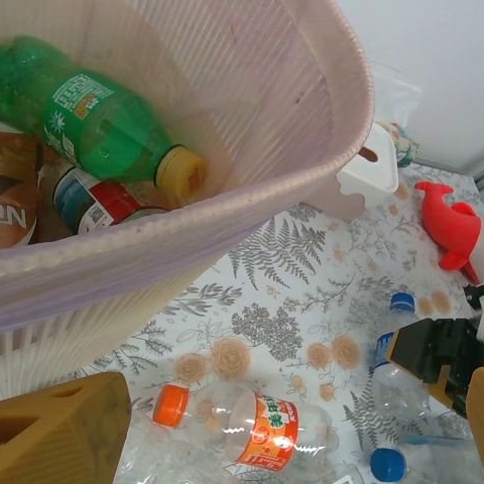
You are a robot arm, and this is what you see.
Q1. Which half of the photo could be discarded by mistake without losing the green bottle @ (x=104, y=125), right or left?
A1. right

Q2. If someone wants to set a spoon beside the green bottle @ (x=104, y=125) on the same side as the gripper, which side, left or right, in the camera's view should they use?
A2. right

